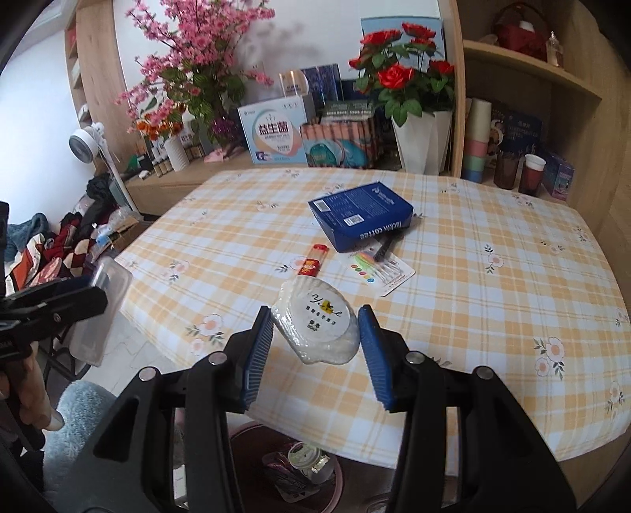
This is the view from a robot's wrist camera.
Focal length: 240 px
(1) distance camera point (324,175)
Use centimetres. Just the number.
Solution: 62.0
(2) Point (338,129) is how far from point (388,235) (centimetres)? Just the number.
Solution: 37.0
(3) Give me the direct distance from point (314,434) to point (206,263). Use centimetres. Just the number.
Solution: 34.4
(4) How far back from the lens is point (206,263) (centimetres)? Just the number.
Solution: 42.1
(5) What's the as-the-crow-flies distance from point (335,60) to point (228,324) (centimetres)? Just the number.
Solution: 96.2
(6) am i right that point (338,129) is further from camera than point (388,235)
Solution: Yes
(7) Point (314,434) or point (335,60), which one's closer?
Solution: point (314,434)
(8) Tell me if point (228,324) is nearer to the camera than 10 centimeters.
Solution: No
